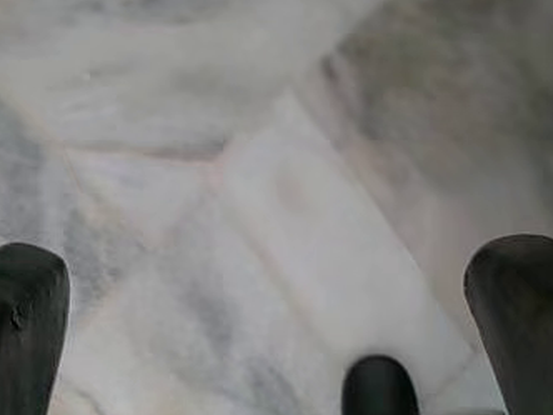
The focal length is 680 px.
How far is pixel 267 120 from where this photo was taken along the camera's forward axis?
26.42 inches

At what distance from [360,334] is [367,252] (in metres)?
0.077

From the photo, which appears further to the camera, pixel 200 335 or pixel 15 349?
pixel 200 335

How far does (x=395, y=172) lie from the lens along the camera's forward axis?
658 millimetres

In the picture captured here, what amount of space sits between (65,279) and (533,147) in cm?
62.8

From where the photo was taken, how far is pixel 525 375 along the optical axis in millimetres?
87

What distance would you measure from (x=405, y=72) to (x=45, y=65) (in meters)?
0.368

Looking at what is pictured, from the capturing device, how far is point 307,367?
631 millimetres

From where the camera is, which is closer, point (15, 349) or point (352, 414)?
point (15, 349)

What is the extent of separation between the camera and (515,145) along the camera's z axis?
659 mm

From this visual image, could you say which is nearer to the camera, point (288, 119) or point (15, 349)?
point (15, 349)

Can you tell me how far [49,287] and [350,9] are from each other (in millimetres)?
645

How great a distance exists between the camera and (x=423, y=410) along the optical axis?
0.620 m

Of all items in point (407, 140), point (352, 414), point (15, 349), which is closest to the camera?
point (15, 349)

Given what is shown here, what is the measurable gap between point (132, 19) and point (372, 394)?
44.2cm

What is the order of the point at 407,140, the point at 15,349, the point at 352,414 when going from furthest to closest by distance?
the point at 407,140 > the point at 352,414 > the point at 15,349

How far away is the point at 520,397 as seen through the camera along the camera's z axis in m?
0.089

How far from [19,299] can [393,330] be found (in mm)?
585

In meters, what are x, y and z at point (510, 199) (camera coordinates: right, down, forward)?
(0.220, -0.007, 0.650)

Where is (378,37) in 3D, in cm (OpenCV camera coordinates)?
(10.2, -16.8, 68.2)

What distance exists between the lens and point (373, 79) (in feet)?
2.213

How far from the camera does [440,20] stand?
68.3 centimetres

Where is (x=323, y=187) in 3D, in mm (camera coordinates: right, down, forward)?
(46, -18, 658)
